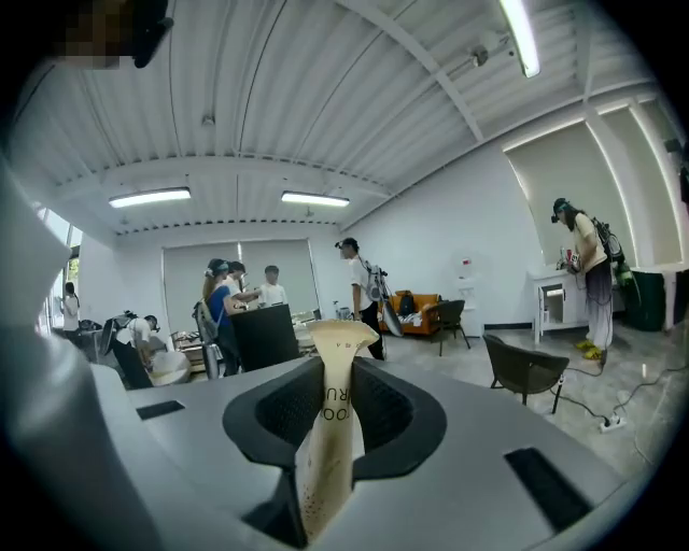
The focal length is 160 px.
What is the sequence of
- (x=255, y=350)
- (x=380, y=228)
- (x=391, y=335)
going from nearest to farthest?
1. (x=255, y=350)
2. (x=391, y=335)
3. (x=380, y=228)

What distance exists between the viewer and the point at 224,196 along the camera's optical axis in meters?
2.210

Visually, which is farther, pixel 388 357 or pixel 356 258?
pixel 388 357

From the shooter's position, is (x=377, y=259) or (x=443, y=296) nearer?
(x=443, y=296)

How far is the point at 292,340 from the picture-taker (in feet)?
3.563

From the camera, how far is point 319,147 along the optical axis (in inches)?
69.80

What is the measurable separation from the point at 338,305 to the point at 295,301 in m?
1.143

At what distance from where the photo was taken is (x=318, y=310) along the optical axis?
4021 mm

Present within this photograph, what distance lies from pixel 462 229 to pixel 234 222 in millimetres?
4441

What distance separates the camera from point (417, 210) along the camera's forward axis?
2.734 meters

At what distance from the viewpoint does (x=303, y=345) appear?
314.5 cm

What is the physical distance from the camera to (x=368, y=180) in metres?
2.677

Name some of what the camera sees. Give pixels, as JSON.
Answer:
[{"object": "toothbrush", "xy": [326, 429]}]

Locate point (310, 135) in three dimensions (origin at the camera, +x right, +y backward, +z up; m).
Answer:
(-0.370, -1.538, 1.681)

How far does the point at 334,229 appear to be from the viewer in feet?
14.743

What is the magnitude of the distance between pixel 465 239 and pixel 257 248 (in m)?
4.133

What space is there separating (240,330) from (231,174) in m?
2.185

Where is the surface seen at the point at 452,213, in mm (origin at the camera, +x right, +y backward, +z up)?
(1784, -2238, 1037)
